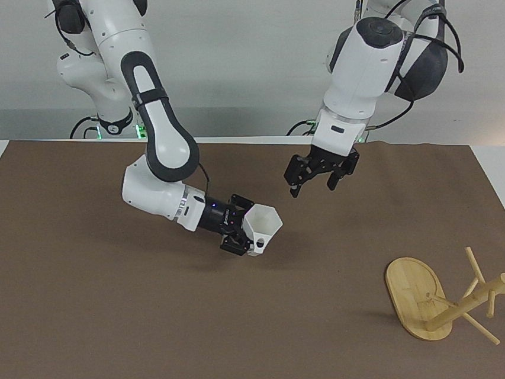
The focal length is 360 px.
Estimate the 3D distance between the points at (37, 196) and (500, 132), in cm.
241.9
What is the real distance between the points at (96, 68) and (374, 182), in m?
0.916
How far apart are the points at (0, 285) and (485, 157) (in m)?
1.529
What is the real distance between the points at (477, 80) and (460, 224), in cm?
115.5
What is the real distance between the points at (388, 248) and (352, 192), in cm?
20.8
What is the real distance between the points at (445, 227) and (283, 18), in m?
1.053
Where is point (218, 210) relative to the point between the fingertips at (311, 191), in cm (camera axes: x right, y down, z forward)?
-20.2, 4.1, 2.0
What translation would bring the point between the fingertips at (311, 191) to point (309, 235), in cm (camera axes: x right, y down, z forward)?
5.1, 11.0, 25.1
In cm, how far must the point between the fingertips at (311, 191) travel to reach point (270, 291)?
29.8
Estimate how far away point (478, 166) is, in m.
1.208
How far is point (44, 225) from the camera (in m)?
1.039
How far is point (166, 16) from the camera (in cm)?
149.6
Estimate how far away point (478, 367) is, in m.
0.833
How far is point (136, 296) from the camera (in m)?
0.920
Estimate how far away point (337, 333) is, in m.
0.874
